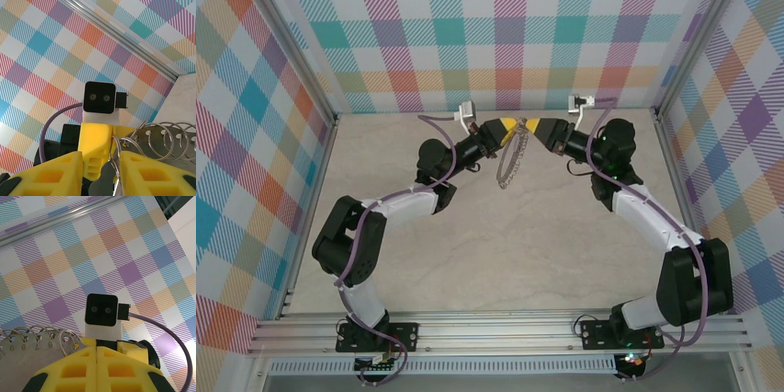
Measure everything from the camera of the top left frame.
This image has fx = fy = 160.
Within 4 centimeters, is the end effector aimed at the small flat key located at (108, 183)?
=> Nope
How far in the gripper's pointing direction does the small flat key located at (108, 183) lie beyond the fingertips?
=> 2 centimeters
